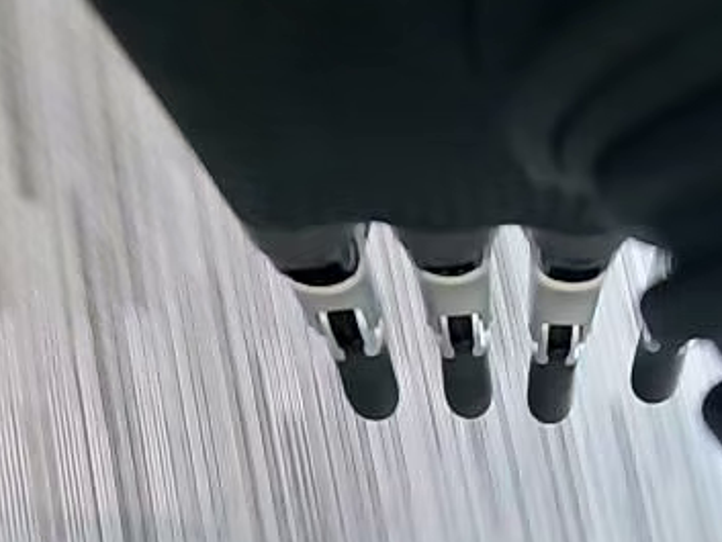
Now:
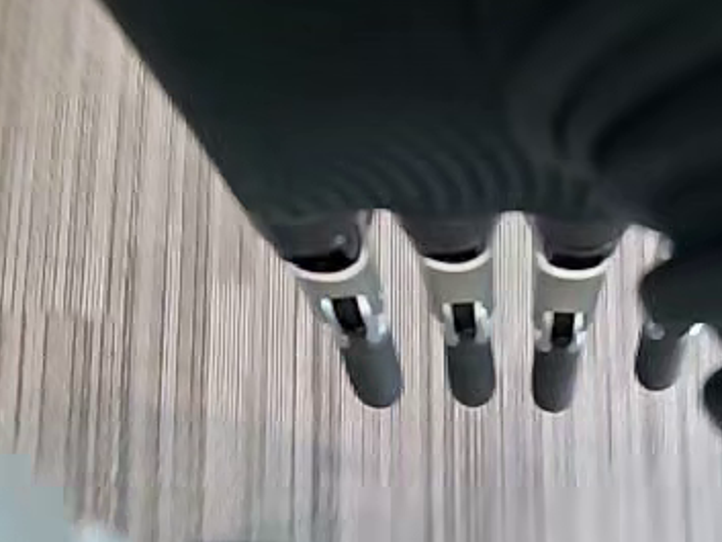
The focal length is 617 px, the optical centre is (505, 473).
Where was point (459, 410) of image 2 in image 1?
[279, 423]
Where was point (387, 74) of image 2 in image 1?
on the gripper
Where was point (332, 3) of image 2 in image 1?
on the gripper
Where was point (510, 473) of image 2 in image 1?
[343, 480]
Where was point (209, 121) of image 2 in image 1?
on the gripper
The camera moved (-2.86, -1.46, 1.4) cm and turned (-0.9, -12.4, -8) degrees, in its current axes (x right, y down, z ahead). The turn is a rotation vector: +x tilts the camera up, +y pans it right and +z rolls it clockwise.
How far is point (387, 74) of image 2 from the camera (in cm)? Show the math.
Match in image 1: it moves with the camera, so can't triangulate
Estimated depth ≈ 6.4 cm
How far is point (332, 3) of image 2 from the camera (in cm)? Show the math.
Match in image 1: it moves with the camera, so can't triangulate
Estimated depth ≈ 5.8 cm
